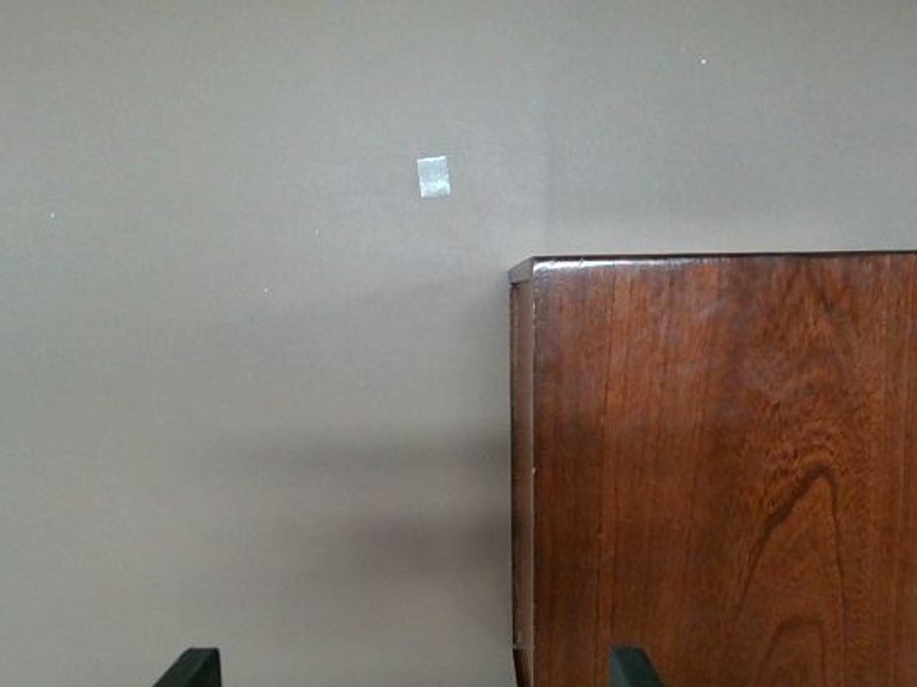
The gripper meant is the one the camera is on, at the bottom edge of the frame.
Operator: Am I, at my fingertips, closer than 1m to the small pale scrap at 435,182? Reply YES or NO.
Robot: YES.
